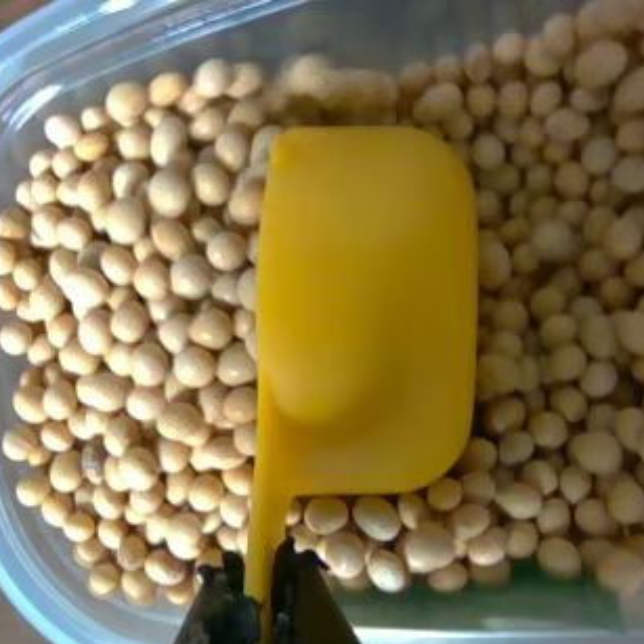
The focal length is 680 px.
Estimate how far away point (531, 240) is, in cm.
11.2
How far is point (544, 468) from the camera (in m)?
0.111
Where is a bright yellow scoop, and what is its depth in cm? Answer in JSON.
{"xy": [368, 242], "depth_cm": 9.9}
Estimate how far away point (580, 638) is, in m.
0.106
